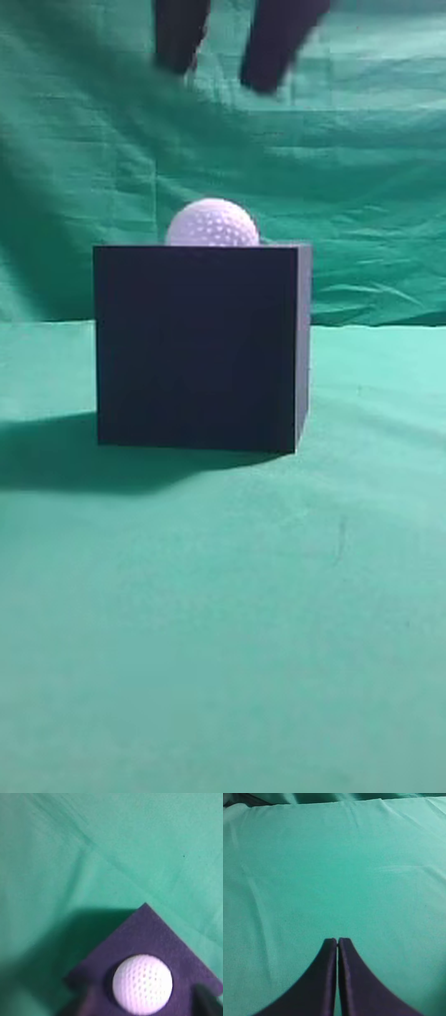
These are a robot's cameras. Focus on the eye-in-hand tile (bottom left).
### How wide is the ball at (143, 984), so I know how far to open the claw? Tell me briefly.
I'd put it at 0.040 m.

